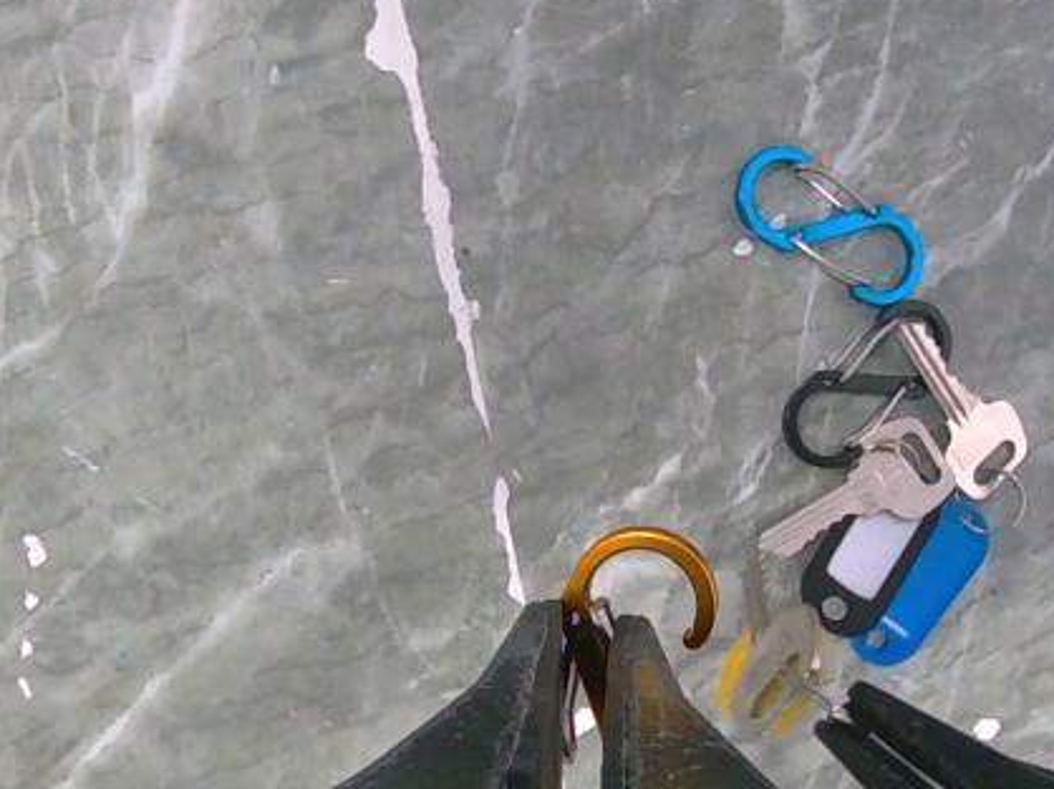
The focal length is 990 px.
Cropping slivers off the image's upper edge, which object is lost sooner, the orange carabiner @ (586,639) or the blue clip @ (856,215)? The blue clip
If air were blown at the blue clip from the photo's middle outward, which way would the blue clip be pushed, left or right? Right
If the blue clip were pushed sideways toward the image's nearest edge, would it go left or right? Right
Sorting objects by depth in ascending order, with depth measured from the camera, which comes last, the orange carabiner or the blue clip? The blue clip
